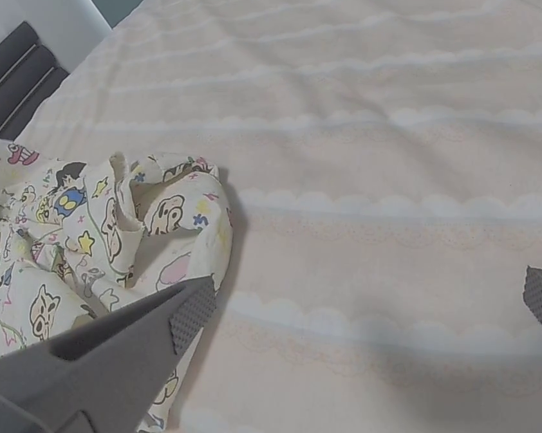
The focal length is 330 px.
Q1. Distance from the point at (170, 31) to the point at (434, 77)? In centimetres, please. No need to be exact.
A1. 52cm

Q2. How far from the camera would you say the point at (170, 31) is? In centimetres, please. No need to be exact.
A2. 57cm

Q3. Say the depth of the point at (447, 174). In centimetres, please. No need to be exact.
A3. 20cm

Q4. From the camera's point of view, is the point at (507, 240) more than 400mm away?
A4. No

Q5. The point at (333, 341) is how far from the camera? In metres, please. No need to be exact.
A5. 0.19m

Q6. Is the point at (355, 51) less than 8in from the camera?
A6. No

